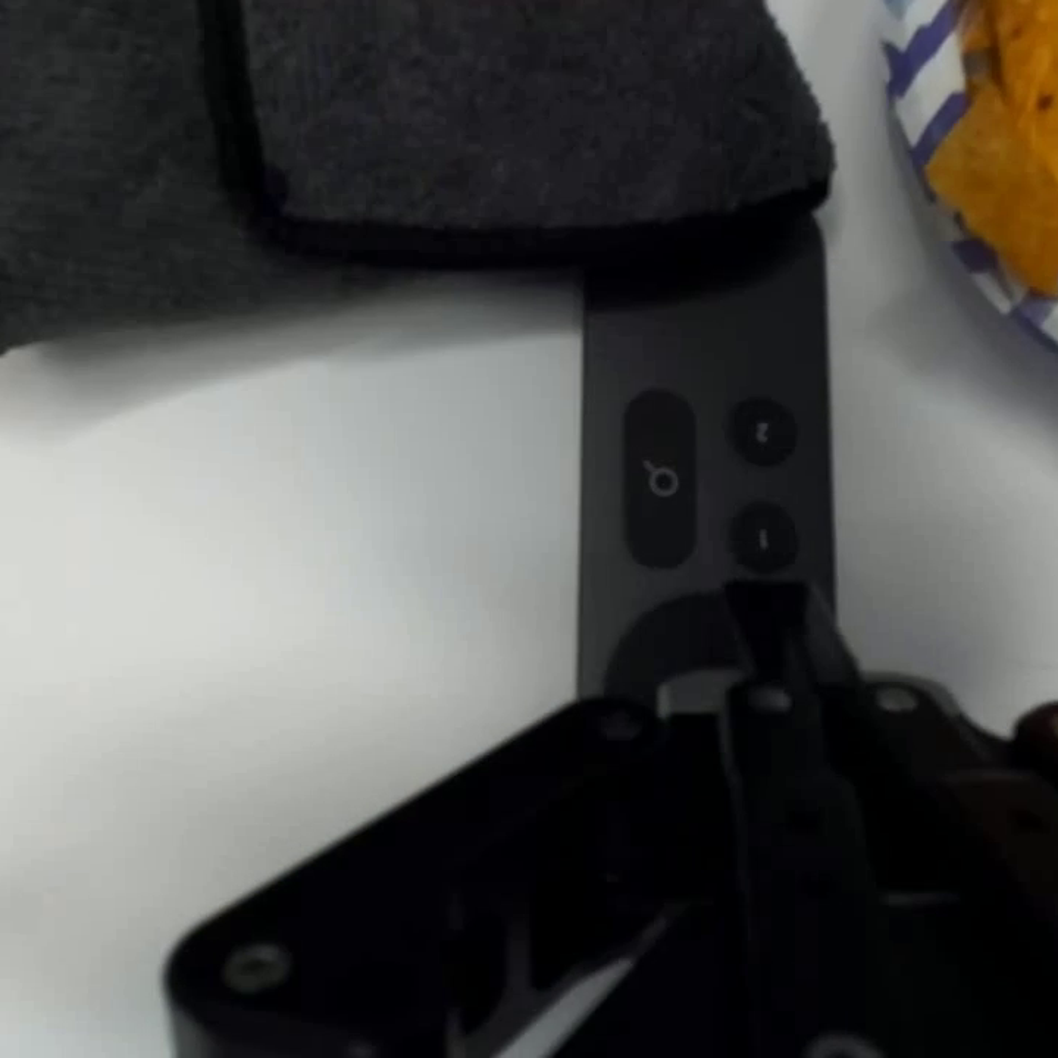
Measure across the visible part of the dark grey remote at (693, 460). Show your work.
Real size ≈ 4.6 cm
Edge pixels: (581, 459), (833, 463)
Size in the image = √((833 - 581)² + (463 - 459)²) = 252 px
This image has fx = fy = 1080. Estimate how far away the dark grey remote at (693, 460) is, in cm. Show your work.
Depth = focal length · real size / size in the image = 1080 · 4.6 / 252 = 19.7 cm
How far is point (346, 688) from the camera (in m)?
0.179
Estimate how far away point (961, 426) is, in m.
0.208
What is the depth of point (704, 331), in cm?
19.6
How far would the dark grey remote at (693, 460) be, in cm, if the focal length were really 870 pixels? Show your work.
Depth = focal length · real size / size in the image = 870 · 4.6 / 252 = 15.9 cm
